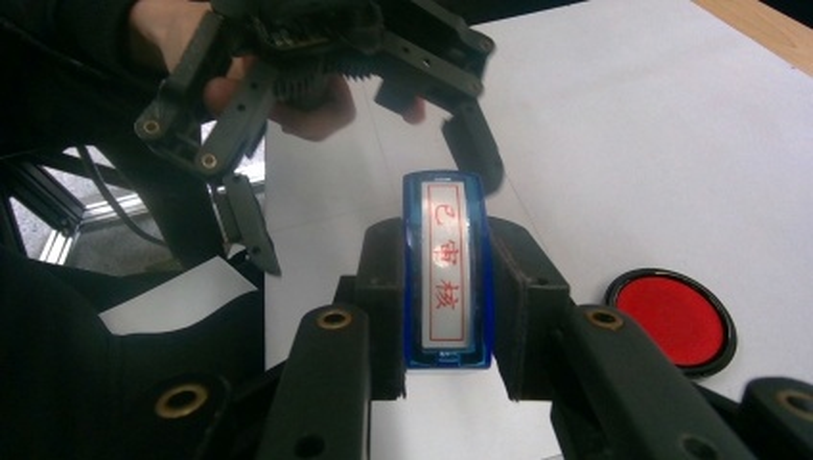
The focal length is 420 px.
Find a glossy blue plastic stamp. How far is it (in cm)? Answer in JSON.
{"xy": [447, 292], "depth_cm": 9.3}
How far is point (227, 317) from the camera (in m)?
0.322
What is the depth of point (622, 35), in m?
0.445
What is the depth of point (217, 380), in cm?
6.1
